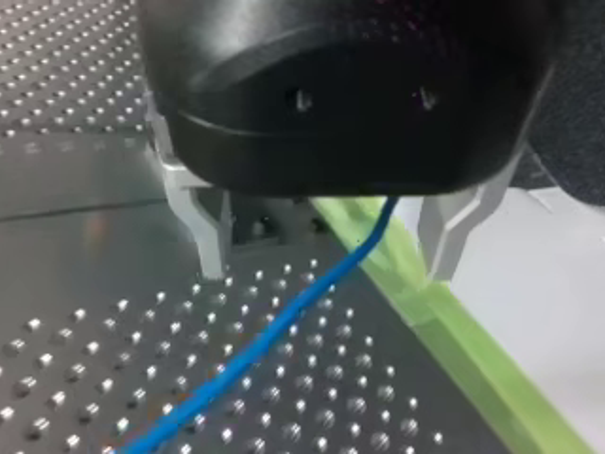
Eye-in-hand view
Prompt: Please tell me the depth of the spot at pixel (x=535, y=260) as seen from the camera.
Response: 0.442 metres

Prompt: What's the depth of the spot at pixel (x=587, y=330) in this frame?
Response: 0.396 metres

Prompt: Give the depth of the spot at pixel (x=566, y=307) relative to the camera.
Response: 0.408 metres

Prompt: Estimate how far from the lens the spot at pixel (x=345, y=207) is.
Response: 0.396 metres

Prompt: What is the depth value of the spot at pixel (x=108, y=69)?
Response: 0.427 metres

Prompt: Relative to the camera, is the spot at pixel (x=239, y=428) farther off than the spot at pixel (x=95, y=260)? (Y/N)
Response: N

